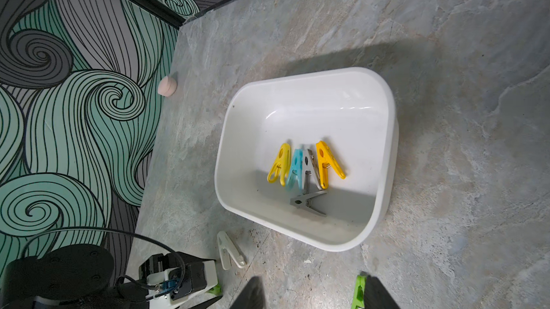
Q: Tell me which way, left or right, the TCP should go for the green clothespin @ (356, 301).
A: Right
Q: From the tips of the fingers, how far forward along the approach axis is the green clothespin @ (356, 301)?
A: 3 inches
